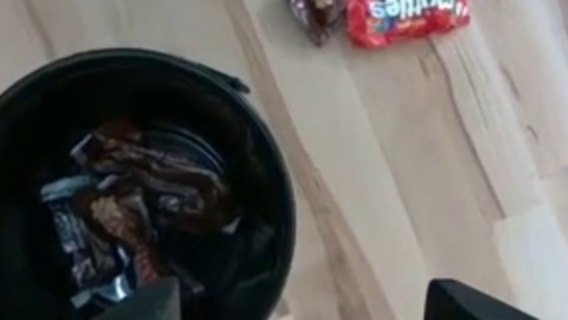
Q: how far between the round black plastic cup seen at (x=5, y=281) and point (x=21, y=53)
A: 14.4 cm.
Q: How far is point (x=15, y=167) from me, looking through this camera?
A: 31.2 cm.
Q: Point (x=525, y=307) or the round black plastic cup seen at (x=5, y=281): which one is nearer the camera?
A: The round black plastic cup seen at (x=5, y=281).
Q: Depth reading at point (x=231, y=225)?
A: 35.5 cm.
